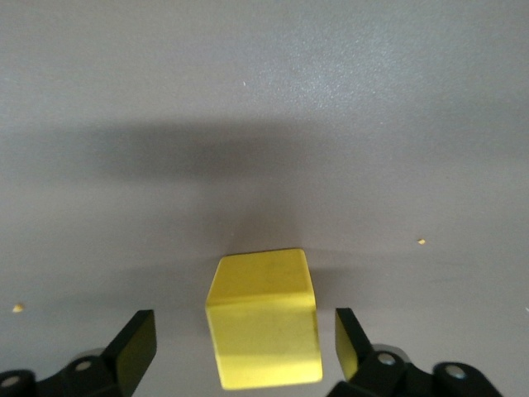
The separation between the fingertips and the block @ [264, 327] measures 0.9 in.
